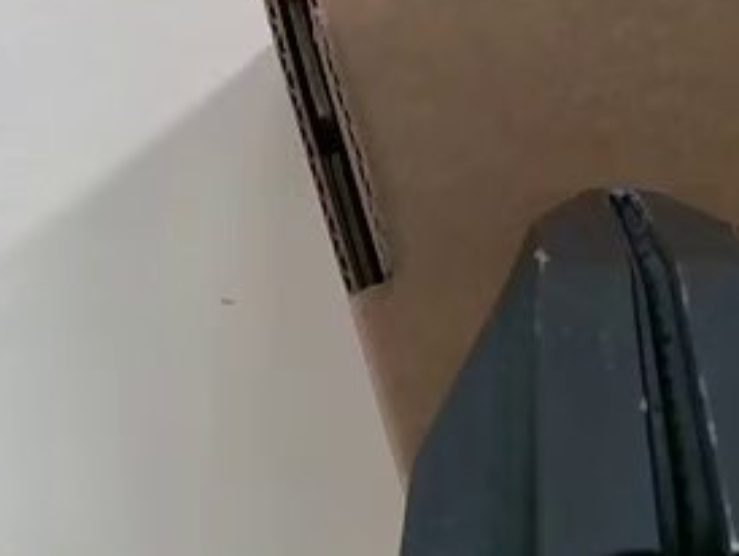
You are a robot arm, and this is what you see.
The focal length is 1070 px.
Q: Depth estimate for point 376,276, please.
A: Point 376,276 sits about 10.2 centimeters away.
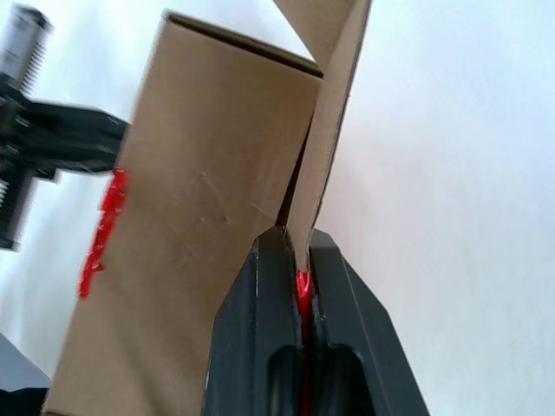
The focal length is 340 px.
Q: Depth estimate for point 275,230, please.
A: Point 275,230 sits about 9.3 centimeters away.
